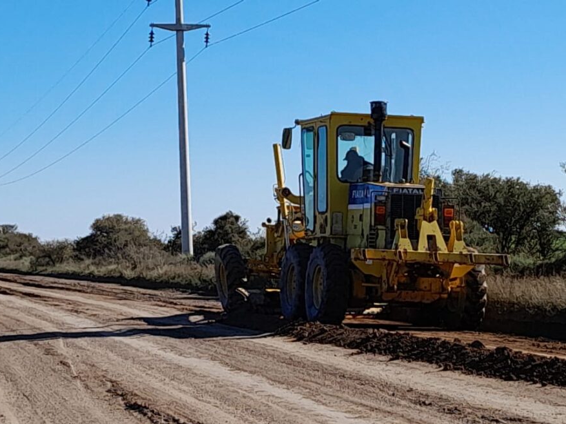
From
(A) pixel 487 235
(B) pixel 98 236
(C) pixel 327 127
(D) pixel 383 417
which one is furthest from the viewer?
(B) pixel 98 236

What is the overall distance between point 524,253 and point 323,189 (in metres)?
8.05

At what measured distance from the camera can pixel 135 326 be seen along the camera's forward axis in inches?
604

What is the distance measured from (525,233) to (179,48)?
15.7 m

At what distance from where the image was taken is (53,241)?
53.3m

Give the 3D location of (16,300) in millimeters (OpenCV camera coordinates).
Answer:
(-6608, 2201, 22256)

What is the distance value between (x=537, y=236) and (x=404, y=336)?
12071 mm

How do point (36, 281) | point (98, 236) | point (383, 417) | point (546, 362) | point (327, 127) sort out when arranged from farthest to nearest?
1. point (98, 236)
2. point (36, 281)
3. point (327, 127)
4. point (546, 362)
5. point (383, 417)

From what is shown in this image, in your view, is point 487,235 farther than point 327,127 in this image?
Yes

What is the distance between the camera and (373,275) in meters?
13.8

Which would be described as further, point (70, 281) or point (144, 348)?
point (70, 281)

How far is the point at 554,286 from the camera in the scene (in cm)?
1430

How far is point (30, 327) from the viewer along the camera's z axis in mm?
15506

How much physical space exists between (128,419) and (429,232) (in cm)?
683

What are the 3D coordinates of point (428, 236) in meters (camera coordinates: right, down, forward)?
(2.15, 0.36, 13.50)

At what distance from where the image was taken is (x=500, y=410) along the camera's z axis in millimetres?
7642

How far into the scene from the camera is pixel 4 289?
27.3 metres

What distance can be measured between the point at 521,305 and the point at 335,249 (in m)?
3.17

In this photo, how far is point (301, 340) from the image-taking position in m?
12.6

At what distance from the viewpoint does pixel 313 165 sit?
15475 mm

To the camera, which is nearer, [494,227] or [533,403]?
[533,403]

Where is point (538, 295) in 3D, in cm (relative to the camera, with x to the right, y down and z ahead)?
(398, 130, 1423)

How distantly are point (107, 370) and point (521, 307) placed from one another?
710cm
